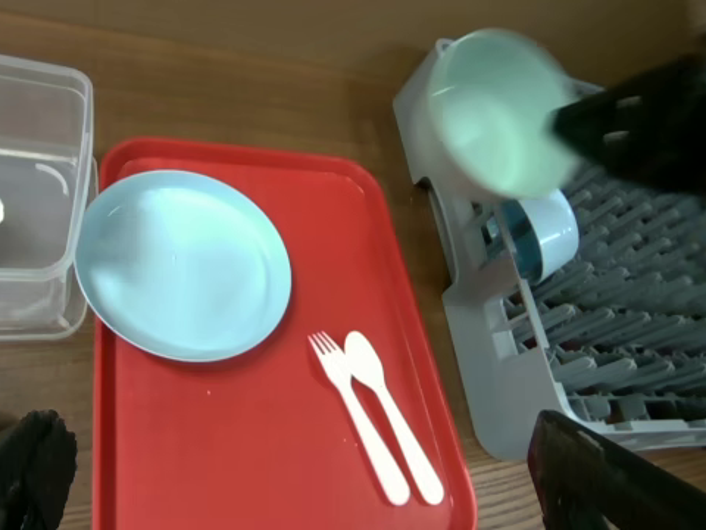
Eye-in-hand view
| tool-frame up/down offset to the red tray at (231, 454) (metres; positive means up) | -0.219 |
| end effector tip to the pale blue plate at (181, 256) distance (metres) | 0.357 |
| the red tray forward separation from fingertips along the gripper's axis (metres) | 0.194 |
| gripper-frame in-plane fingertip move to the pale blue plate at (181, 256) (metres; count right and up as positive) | [-0.108, -0.111] |
